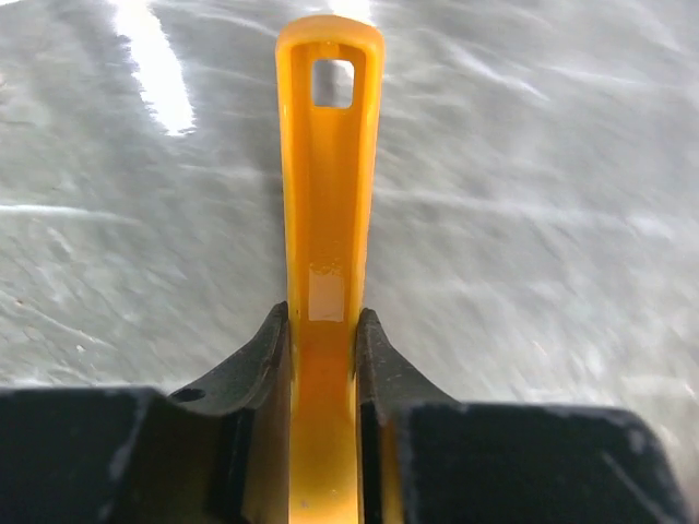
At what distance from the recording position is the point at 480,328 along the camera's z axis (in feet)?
0.643

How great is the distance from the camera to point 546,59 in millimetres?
144

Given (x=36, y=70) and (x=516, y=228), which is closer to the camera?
(x=36, y=70)

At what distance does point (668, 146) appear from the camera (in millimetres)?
167

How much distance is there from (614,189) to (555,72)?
0.057 meters

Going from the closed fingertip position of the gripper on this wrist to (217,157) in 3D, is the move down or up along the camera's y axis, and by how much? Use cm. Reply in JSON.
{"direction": "up", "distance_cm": 5.4}

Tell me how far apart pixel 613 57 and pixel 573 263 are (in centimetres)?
8.2

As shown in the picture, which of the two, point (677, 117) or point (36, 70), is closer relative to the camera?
point (36, 70)

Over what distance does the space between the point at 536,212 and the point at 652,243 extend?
6.3 centimetres

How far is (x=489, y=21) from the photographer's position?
0.446 feet

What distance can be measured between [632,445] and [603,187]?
0.543 feet

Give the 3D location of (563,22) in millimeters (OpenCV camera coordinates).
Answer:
(71, -80, 139)

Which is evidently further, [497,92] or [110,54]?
[497,92]

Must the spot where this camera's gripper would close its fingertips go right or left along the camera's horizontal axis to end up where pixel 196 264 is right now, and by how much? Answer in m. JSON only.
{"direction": "left", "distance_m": 0.051}

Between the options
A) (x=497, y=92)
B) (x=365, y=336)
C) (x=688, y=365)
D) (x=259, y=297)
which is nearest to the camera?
(x=365, y=336)

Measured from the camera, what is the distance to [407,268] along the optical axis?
0.175m

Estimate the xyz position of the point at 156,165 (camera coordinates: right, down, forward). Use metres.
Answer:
(-0.064, -0.033, 0.142)

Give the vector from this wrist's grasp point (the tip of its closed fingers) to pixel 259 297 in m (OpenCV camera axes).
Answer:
(-0.030, -0.005, 0.022)

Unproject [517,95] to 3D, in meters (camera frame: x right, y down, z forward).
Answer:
(0.059, -0.059, 0.149)

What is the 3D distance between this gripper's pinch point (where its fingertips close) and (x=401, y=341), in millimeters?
55

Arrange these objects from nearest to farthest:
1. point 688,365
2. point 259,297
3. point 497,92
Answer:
point 497,92, point 259,297, point 688,365

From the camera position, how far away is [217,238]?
157mm

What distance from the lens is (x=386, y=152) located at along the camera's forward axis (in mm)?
151

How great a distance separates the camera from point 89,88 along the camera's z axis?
5.06 inches

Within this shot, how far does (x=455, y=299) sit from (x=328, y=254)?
0.270 ft

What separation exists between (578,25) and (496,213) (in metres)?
0.068

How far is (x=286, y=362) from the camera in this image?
0.094m
